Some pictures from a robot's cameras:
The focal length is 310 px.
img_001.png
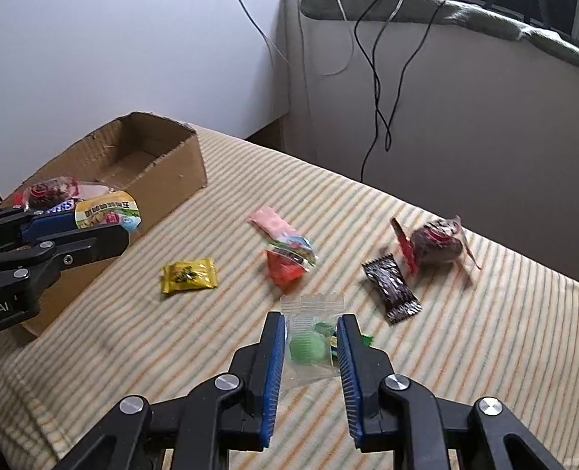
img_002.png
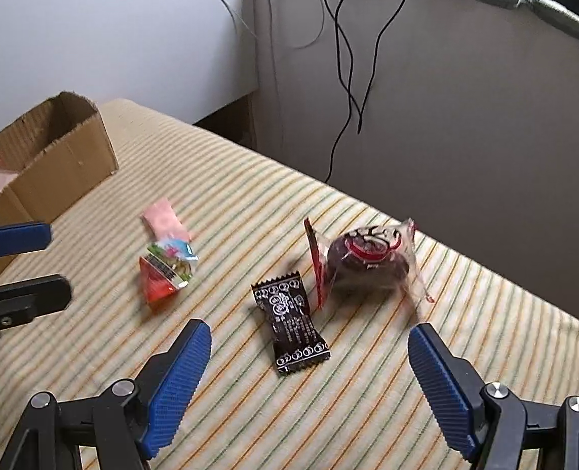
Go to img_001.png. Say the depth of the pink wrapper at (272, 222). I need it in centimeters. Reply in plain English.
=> That's 28.1 centimeters.
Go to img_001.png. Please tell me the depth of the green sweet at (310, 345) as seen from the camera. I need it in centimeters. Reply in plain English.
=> 11.3 centimeters.
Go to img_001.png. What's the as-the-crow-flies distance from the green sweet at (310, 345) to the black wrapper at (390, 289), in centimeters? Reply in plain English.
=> I get 12.5 centimeters.
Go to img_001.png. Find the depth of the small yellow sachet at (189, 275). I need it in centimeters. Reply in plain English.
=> The depth is 24.0 centimeters.
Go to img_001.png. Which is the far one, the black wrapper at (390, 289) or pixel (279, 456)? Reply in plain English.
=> The black wrapper at (390, 289), it's more distant.
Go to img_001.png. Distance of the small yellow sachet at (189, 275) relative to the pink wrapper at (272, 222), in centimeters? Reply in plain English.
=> About 8.8 centimeters, straight-line.
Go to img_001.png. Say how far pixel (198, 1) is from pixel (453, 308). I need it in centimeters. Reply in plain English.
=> Estimated: 55.2 centimeters.
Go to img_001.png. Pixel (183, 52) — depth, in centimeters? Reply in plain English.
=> 43.1 centimeters from the camera.
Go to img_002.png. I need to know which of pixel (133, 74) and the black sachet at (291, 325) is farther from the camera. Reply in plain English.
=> Probably pixel (133, 74).
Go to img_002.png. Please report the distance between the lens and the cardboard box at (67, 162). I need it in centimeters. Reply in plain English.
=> 21.0 centimeters or so.
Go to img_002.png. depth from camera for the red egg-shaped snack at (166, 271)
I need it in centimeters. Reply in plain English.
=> Its depth is about 16.9 centimeters.
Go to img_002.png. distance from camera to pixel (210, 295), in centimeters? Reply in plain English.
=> Roughly 17.8 centimeters.
